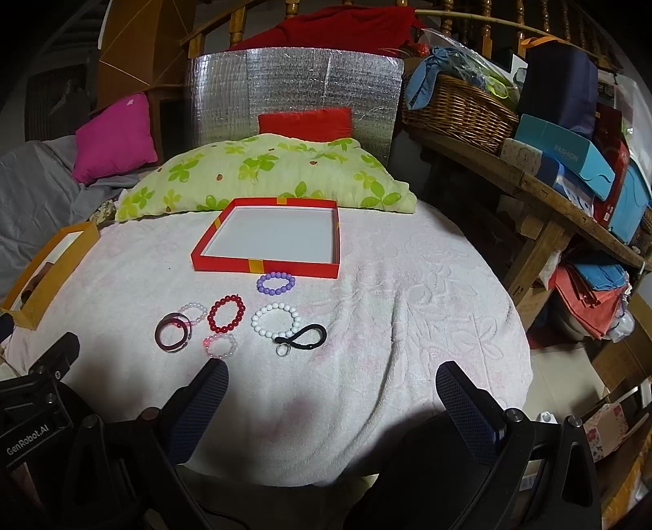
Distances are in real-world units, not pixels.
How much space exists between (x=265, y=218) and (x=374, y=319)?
0.357m

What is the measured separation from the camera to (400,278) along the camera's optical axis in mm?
453

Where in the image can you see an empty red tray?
[265, 267]

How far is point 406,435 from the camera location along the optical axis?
10.29 inches

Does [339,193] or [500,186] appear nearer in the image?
[500,186]

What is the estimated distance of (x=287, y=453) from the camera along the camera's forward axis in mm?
241

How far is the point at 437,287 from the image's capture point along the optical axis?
445 mm

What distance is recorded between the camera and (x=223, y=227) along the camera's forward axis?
0.525 meters

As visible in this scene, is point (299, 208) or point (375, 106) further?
point (375, 106)

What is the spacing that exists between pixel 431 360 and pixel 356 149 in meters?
0.776

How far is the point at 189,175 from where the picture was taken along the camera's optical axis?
1.854 feet

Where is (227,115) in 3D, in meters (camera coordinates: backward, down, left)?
(-0.912, -0.815, 0.486)

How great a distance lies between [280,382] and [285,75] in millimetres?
1179

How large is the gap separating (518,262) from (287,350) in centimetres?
66.5

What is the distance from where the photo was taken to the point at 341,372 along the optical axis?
0.998 feet

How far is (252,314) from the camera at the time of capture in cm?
35.2

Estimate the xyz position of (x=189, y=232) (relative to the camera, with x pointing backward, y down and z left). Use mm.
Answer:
(-514, -130, 331)

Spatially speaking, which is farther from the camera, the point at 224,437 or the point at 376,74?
the point at 376,74
